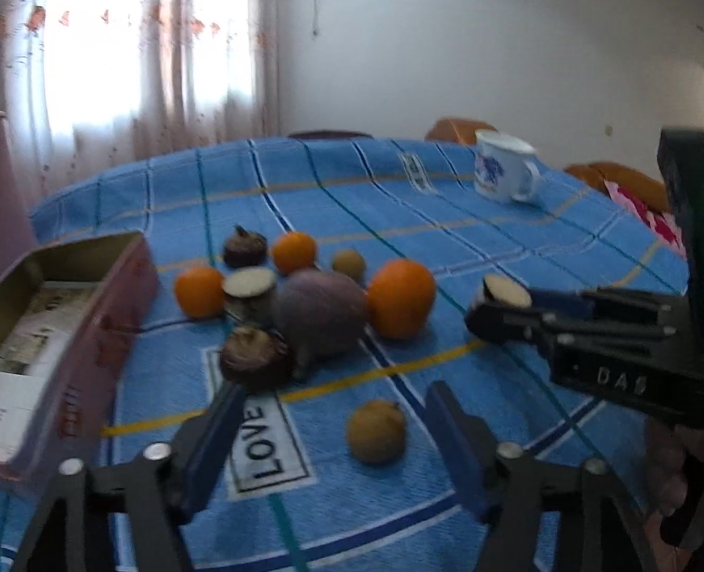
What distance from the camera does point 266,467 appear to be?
0.118m

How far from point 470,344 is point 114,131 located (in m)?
1.364

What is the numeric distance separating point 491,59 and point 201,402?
278.3cm

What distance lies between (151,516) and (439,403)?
89 millimetres

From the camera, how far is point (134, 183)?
354mm

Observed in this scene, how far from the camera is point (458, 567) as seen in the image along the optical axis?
0.271ft

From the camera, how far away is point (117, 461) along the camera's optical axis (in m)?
0.106

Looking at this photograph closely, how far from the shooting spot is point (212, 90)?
4.817ft

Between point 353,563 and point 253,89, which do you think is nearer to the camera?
point 353,563

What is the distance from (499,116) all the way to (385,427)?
270.7cm

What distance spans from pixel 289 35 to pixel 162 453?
9.264ft

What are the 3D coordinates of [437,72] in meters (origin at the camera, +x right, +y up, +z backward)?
(0.672, 1.641, -2.020)

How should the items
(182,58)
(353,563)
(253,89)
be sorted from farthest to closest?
(253,89) → (182,58) → (353,563)

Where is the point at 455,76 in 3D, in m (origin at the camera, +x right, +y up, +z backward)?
(0.809, 1.617, -2.007)

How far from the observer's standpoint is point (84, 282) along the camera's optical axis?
21.8 cm

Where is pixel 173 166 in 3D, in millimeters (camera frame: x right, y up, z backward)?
(-245, 170, -377)

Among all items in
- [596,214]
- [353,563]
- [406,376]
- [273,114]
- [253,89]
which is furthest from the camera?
[273,114]

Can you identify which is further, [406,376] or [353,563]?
[406,376]

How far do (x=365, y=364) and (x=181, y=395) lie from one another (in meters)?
0.102

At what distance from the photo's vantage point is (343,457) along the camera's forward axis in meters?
0.126

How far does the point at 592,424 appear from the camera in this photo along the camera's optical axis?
0.446ft

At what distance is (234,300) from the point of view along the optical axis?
0.586 ft

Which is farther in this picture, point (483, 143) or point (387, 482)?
point (483, 143)
